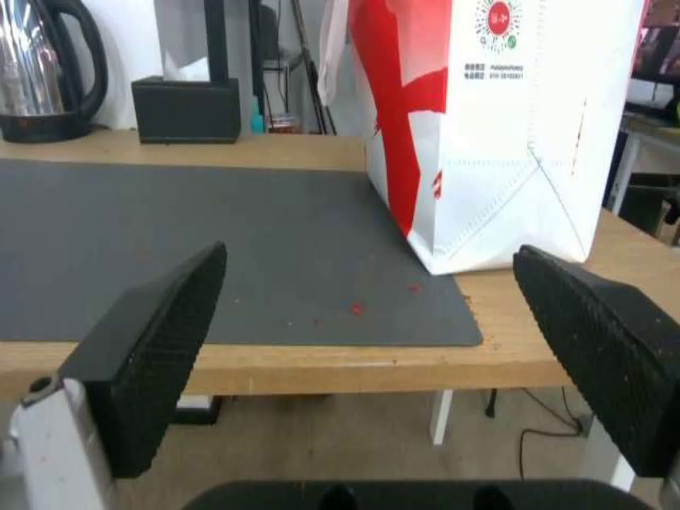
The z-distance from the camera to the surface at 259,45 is 1.382 m.
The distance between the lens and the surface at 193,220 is 0.411 m.
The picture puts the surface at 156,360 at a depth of 0.078 m.
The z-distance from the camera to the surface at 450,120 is 0.306 m.
